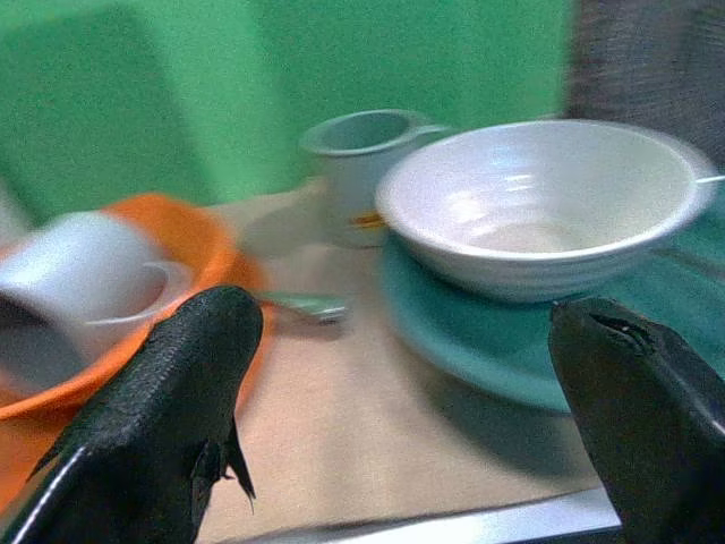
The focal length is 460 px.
<question>Which of the point at (x=283, y=282) and the point at (x=272, y=232) is the camera farther from?</question>
<answer>point at (x=272, y=232)</answer>
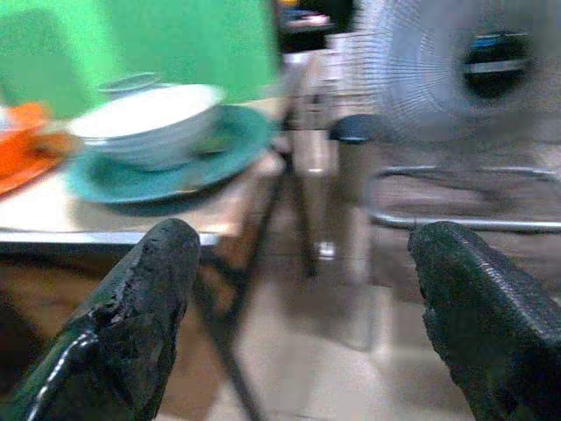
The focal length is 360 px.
<question>Which of the point at (x=118, y=92) and the point at (x=493, y=406) is the camera farther from?</question>
<answer>point at (x=118, y=92)</answer>
